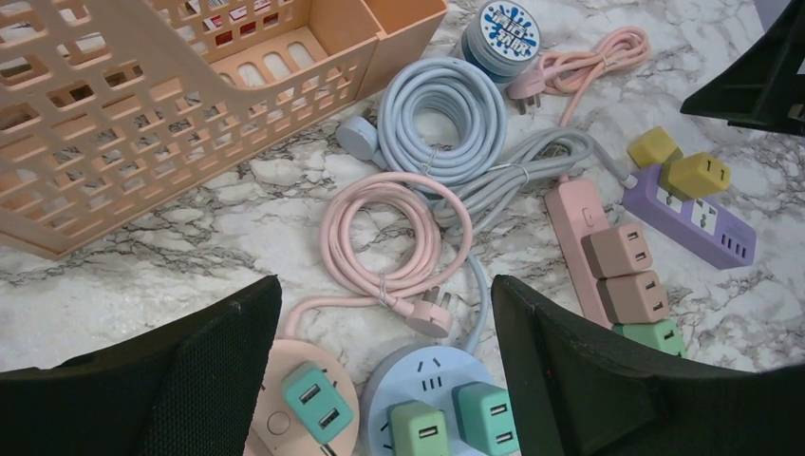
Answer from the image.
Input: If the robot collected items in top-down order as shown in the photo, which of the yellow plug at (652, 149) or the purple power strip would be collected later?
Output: The purple power strip
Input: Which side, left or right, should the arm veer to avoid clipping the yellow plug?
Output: Left
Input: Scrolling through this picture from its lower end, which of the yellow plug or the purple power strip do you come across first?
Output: The purple power strip
